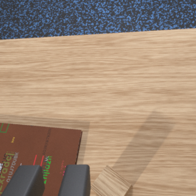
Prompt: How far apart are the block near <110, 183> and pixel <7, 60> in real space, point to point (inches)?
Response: 13.4

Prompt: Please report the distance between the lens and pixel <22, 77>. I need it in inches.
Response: 16.4

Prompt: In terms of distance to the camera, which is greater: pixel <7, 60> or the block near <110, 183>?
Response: pixel <7, 60>

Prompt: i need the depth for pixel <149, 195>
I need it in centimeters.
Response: 28.3

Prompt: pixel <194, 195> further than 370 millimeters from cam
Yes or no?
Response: no

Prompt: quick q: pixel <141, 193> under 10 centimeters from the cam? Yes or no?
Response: no

